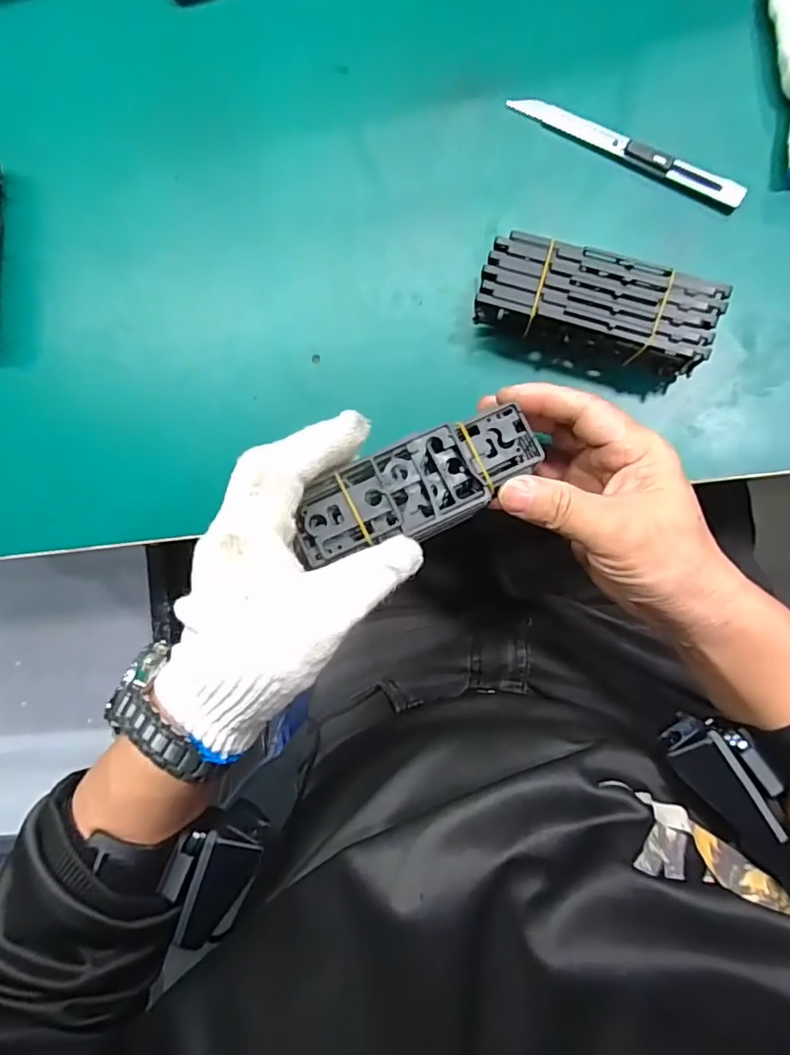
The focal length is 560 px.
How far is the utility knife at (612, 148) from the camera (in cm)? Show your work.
Opposite edges: (518, 100), (743, 203)
True size parallel to the image plane ≈ 14.8 cm
Apparent size = √((743 - 518)² + (203 - 100)²) = 247 px
Depth = focal length × true size / apparent size = 560 × 14.8 / 247 = 33.6 cm
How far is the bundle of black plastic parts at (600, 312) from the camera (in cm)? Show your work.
Opposite edges: (480, 276), (714, 340)
True size parallel to the image plane ≈ 14.0 cm
Apparent size = √((714 - 480)² + (340 - 276)²) = 243 px
Depth = focal length × true size / apparent size = 560 × 14.0 / 243 = 32.3 cm
